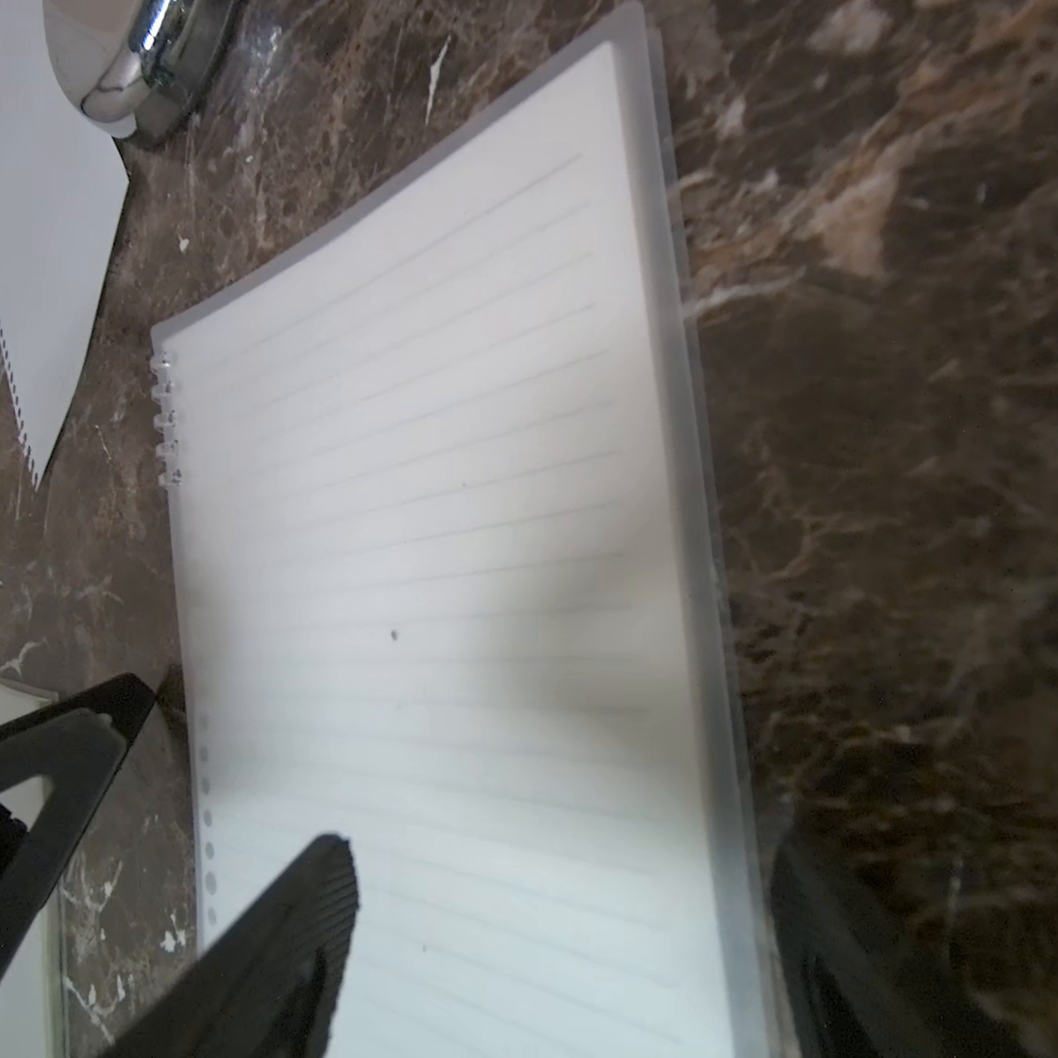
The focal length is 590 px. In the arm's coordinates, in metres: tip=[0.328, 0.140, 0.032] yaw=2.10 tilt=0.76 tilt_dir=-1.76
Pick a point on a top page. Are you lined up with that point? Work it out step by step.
Top page: pixel (435, 502)
Going straight down, the gripper lands at: (634, 810)
Gap right in the image ≈ -0.054 m
Gap up in the image ≈ 0.056 m
Image right, in the arm's axes = (cos(yaw), sin(yaw)) = (cos(2.10), sin(2.10)) = (-0.505, 0.863)
Image up, in the arm's axes = (-sin(yaw), cos(yaw)) = (-0.863, -0.505)
Move = gap right * image right + gap up * image up = -0.054 * (-0.505, 0.863) + 0.056 * (-0.863, -0.505) = (-0.021, -0.075) m
Target = tip + move = (0.328, 0.140) + (-0.021, -0.075) = (0.307, 0.065) m
Length of the move = sqrt((-0.021)^2 + (-0.075)^2) = 0.078 m
Lined up (within 0.02 m)? 0.078 >= 0.02, so no
